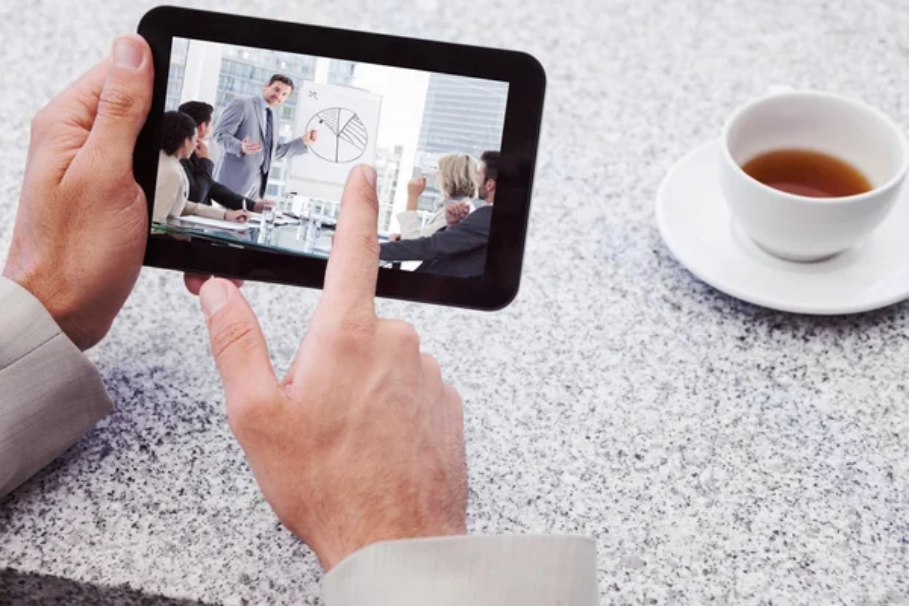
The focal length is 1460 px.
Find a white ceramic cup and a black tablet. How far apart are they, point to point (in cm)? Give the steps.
White ceramic cup: pixel (821, 135), depth ≈ 76.3 cm
Black tablet: pixel (326, 121), depth ≈ 70.3 cm
Difference in the image plane ≈ 25.4 cm
Depth difference = 76.3 − 70.3 = 6.0 cm
Distance = √(difference in the image plane² + depth difference²) = √(25.4² + 6.0²) = 26.1 cm
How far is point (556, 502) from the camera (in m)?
0.69
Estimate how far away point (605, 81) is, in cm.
86.2
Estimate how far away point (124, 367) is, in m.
0.74
